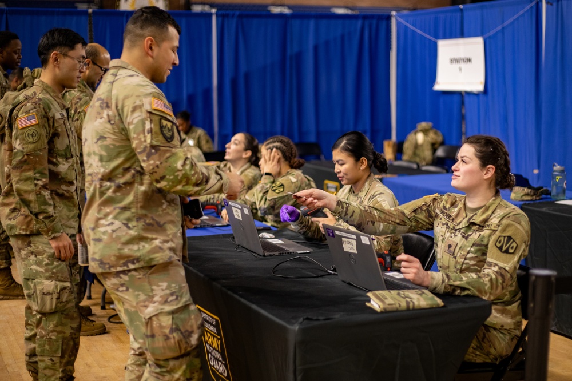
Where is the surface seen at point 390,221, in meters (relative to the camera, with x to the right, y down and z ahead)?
(0.44, 0.13, 2.80)

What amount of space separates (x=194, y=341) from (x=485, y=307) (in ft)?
3.12

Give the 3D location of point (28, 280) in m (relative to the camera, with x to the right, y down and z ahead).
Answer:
(-1.11, 0.39, 2.84)

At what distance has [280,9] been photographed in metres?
9.49

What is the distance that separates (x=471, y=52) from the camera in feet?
26.7

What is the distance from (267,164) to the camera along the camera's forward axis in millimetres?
4367

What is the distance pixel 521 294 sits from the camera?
2480mm

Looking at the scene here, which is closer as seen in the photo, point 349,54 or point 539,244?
point 539,244

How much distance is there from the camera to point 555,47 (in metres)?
6.86

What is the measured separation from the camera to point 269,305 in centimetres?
216

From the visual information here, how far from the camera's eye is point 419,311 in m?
2.04

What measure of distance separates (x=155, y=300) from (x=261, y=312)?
34 centimetres

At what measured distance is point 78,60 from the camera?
116 inches

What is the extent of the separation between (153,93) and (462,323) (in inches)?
48.1

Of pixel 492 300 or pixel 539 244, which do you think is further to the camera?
pixel 539 244

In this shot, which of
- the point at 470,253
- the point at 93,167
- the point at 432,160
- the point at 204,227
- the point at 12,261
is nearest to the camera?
the point at 93,167

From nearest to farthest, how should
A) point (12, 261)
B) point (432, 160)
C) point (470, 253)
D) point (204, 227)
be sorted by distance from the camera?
point (470, 253) → point (204, 227) → point (12, 261) → point (432, 160)

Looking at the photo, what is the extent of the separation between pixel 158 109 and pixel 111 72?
0.83ft

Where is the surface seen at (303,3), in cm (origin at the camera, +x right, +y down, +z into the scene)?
(26, -275, 970)

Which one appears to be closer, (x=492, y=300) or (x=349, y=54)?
(x=492, y=300)

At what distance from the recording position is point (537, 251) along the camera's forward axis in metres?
4.02

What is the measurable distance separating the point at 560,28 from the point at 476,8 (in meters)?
1.44

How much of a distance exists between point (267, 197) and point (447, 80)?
512cm
